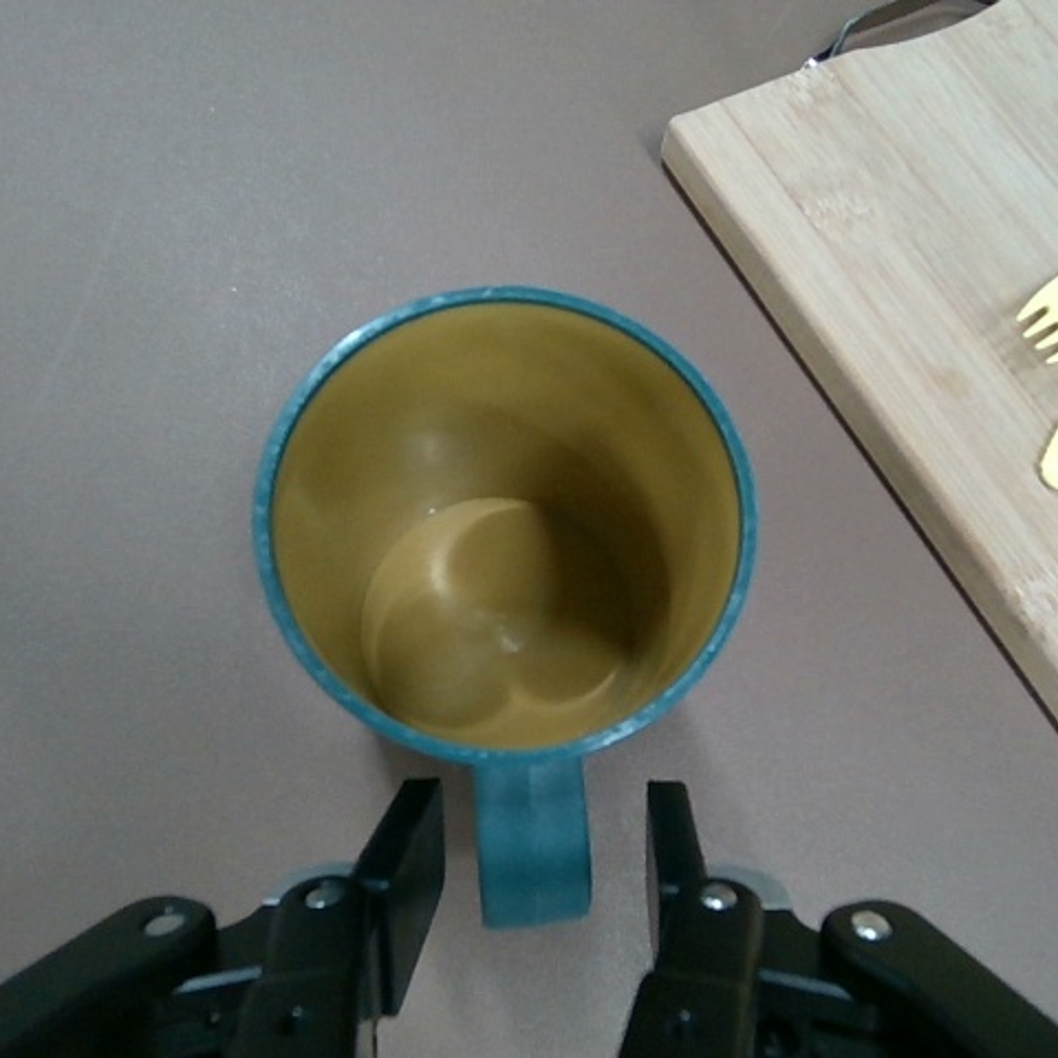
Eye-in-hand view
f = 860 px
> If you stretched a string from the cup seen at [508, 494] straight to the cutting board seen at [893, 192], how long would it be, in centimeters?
16.3 cm
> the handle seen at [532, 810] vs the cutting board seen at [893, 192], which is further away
The cutting board
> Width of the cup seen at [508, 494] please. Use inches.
3.1 in
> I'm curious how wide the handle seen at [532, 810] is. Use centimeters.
1.8 cm
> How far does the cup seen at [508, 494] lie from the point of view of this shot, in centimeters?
23.4 cm
